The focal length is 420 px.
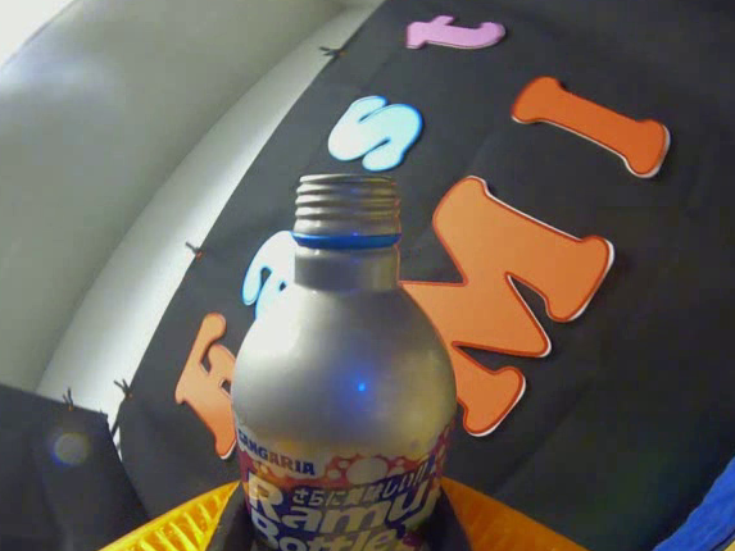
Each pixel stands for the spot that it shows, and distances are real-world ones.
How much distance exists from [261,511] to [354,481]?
0.034 m

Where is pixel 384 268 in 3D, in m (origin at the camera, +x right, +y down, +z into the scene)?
(0.004, -0.002, 0.092)

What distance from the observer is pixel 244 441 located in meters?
0.088

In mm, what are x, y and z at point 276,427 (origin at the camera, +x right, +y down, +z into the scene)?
(-19, 36, 79)

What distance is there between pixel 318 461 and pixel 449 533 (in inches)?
1.91

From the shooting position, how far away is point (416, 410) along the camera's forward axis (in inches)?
3.29

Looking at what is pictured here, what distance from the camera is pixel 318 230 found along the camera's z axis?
0.087m

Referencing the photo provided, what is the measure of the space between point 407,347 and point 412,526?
62 millimetres

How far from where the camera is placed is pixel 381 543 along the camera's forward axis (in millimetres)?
90

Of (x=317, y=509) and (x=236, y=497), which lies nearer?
(x=317, y=509)

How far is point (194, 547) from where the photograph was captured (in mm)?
74

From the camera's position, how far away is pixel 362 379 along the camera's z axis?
0.081 metres

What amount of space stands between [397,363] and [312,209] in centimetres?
4.2

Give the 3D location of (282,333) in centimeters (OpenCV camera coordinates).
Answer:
(-1.9, 1.5, 8.8)

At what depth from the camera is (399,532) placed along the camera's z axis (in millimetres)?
92

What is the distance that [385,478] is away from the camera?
0.270 ft

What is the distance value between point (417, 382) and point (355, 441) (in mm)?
20

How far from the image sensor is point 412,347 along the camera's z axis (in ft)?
0.293
